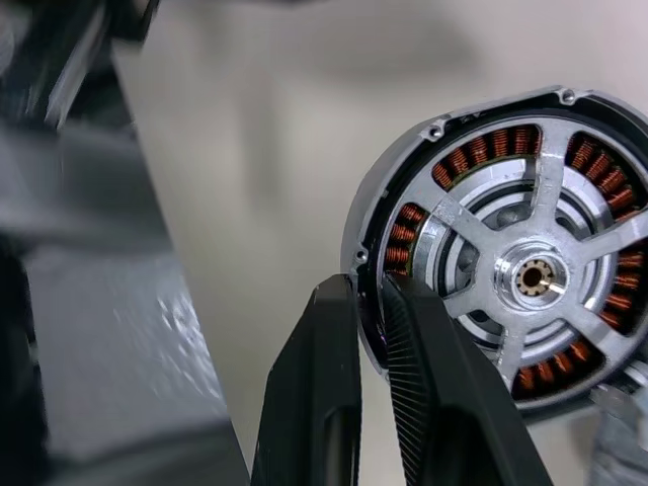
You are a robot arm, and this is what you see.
Q1. Judging by depth only, is pixel 234,233 nearer to the viewer than pixel 542,328? Reply YES or NO.
A1. NO

Q2. camera to the spoked rotor at 533,275 distance pls
A2. 0.091m

Q3. How far into the scene is the motor housing at 465,158, counting from the camera?
A3. 0.094m

Q4. Which one is deeper in the image, pixel 286,107 or pixel 400,334?
A4. Pixel 286,107

Q5. How far is pixel 489,319 from me, looking through this camera?
A5. 0.095m

Q6. What's the depth to pixel 554,211?
A6. 0.090m

Q7. How far is pixel 584,227 from me, looking through this camera?
A7. 0.095m

